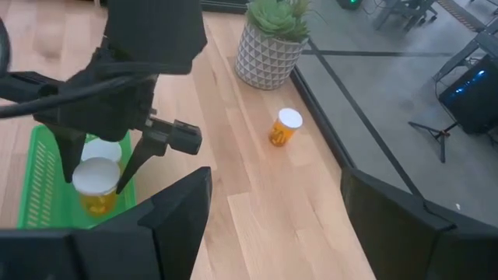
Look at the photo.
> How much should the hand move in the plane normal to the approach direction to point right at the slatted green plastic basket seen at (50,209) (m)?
left by 0.265, then down by 0.140
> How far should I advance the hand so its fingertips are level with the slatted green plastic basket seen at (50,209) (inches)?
6.8
